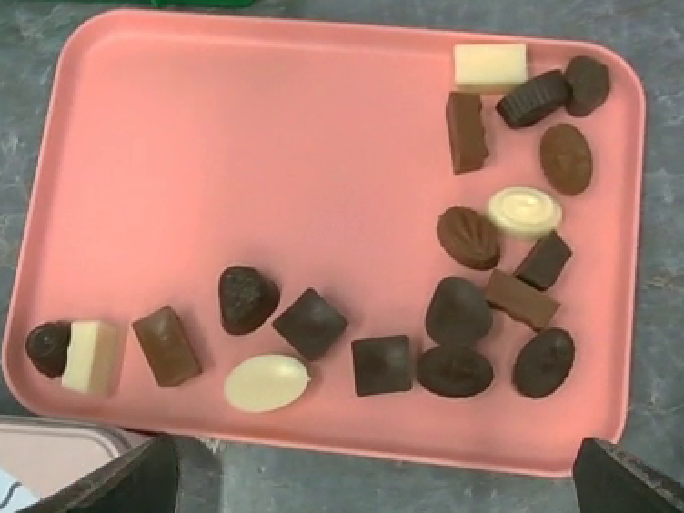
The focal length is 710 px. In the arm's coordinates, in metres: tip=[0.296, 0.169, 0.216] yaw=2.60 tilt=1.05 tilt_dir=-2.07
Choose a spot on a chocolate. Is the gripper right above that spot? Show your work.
Chocolate: pixel (308, 324)
Spot straight below the gripper: (406, 477)
Error right in the image ≈ -0.045 m
Error up in the image ≈ 0.071 m
Image right, in the arm's axes = (cos(yaw), sin(yaw)) = (cos(2.60), sin(2.60)) = (-0.857, 0.516)
Image up, in the arm's axes = (-sin(yaw), cos(yaw)) = (-0.516, -0.857)
Move = error right * image right + error up * image up = -0.045 * (-0.857, 0.516) + 0.071 * (-0.516, -0.857) = (0.002, -0.084) m
Target = tip + move = (0.296, 0.169) + (0.002, -0.084) = (0.298, 0.085) m
Length of the move = sqrt(0.002^2 + (-0.084)^2) = 0.084 m
Lined up (within 0.02 m)? 0.084 >= 0.02, so no
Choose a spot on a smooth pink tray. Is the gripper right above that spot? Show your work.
Smooth pink tray: pixel (215, 142)
Spot straight below the gripper: (406, 477)
Error right in the image ≈ -0.098 m
Error up in the image ≈ 0.173 m
Image right, in the arm's axes = (cos(yaw), sin(yaw)) = (cos(2.60), sin(2.60)) = (-0.857, 0.516)
Image up, in the arm's axes = (-sin(yaw), cos(yaw)) = (-0.516, -0.857)
Move = error right * image right + error up * image up = -0.098 * (-0.857, 0.516) + 0.173 * (-0.516, -0.857) = (-0.005, -0.199) m
Target = tip + move = (0.296, 0.169) + (-0.005, -0.199) = (0.291, -0.030) m
Length of the move = sqrt((-0.005)^2 + (-0.199)^2) = 0.199 m
Lined up (within 0.02 m)? 0.199 >= 0.02, so no
